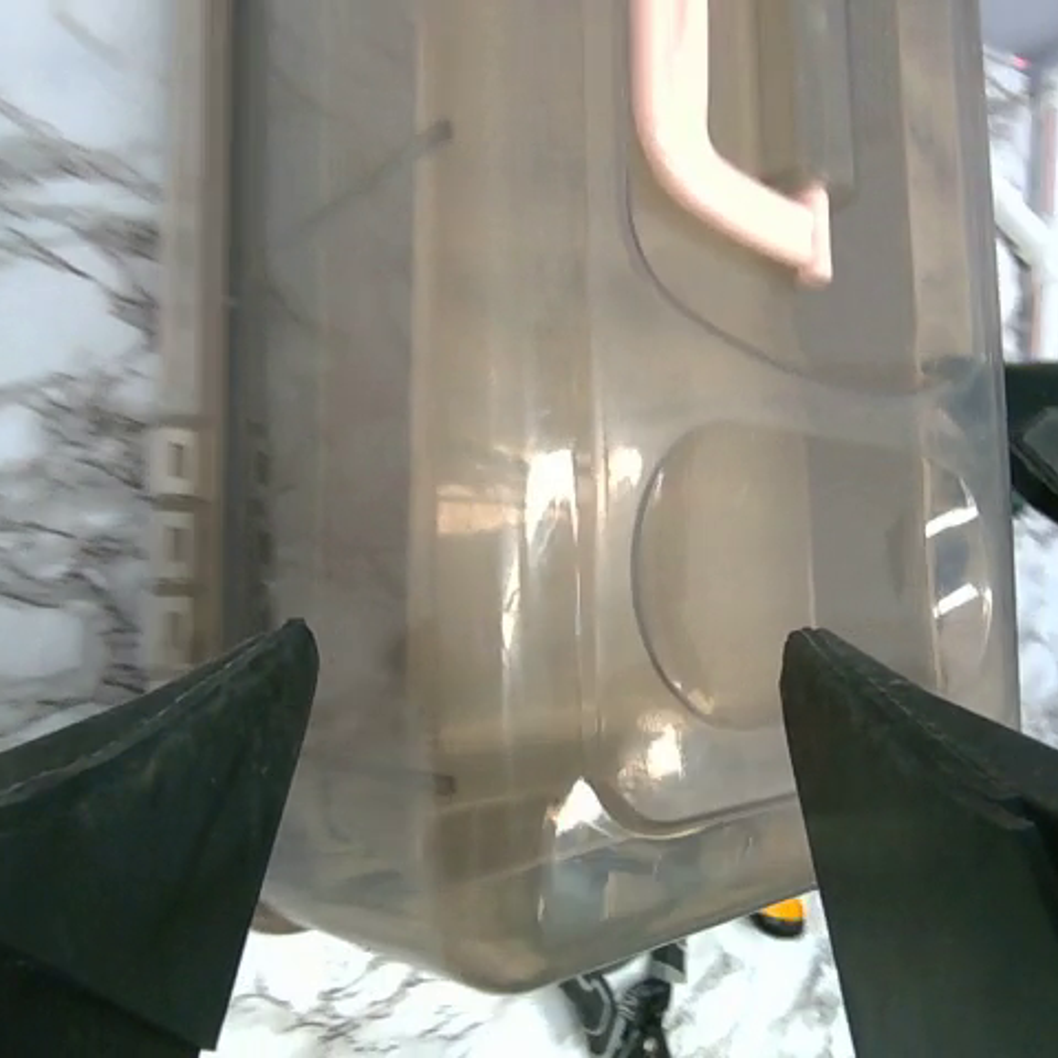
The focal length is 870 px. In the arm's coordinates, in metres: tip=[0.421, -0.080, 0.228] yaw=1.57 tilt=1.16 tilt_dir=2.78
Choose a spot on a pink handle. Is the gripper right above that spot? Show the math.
Pink handle: at (790, 230)
Spot straight below the gripper: (550, 648)
Offset right in the image ≈ 0.059 m
Offset up in the image ≈ 0.093 m
Image right, in the arm's axes = (cos(yaw), sin(yaw)) = (cos(1.57), sin(1.57)) = (0.001, 1.000)
Image up, in the arm's axes = (-sin(yaw), cos(yaw)) = (-1.000, 0.001)
Move = offset right × image right + offset up × image up = 0.059 × (0.001, 1.000) + 0.093 × (-1.000, 0.001) = (-0.093, 0.059) m
New position = tip + move = (0.421, -0.080) + (-0.093, 0.059) = (0.328, -0.021) m
Length of the move = √((-0.093)² + 0.059²) = 0.110 m
Lined up (within 0.02 m)? 0.110 ≥ 0.02, so no
